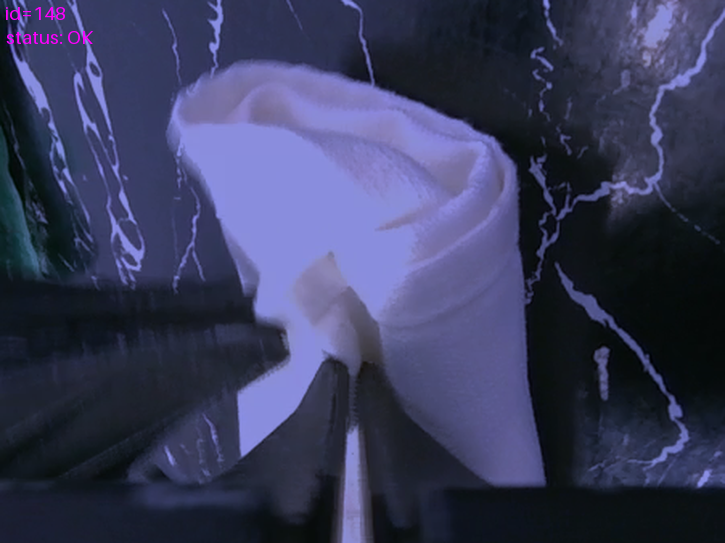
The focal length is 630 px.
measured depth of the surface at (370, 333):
12 cm
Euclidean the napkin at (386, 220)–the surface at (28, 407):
8 cm
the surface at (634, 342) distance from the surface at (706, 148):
4 cm
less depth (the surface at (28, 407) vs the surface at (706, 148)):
The surface at (706, 148)
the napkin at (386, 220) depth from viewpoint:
11 cm
